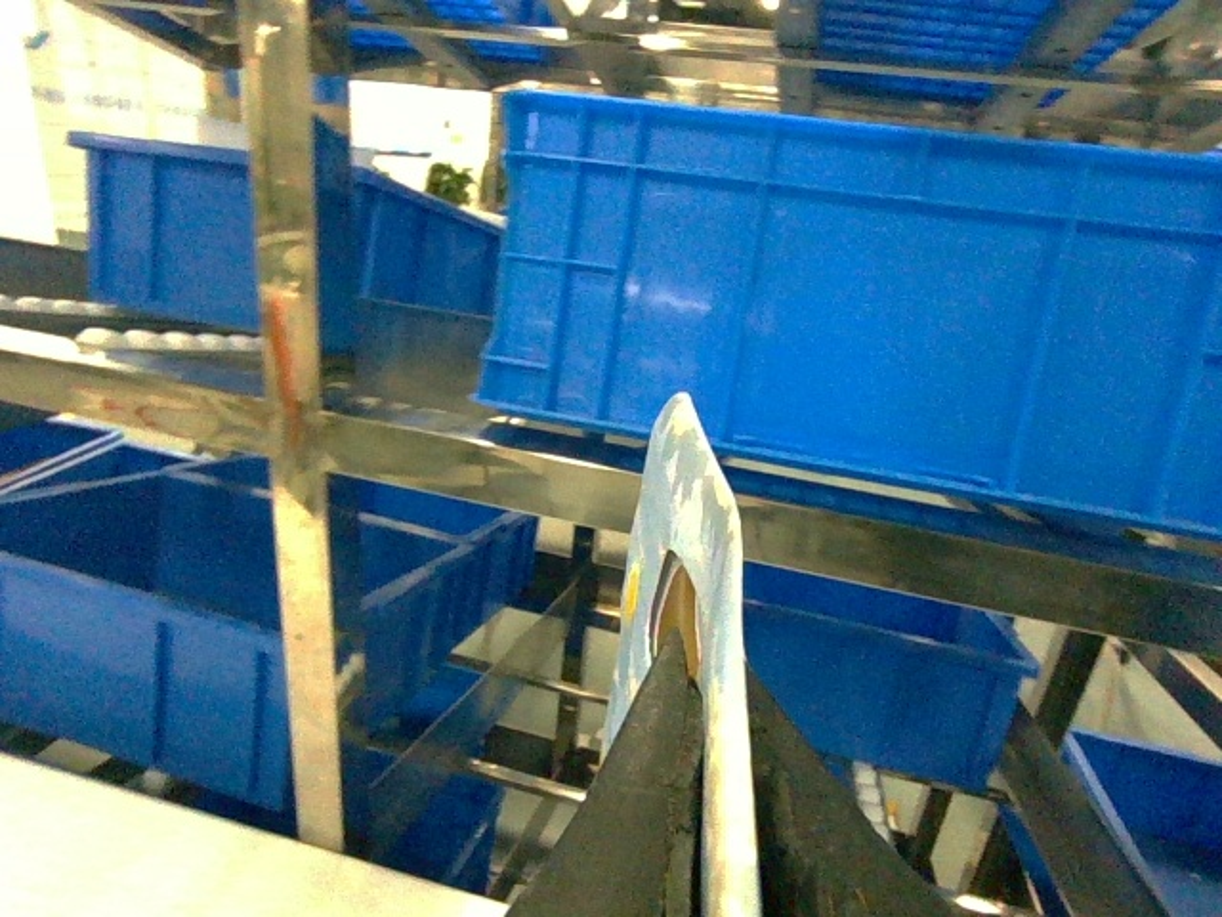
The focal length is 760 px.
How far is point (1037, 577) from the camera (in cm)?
36.2
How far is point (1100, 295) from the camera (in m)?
0.333
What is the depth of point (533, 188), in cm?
38.2
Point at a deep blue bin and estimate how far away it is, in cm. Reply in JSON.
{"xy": [974, 316], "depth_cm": 34.4}
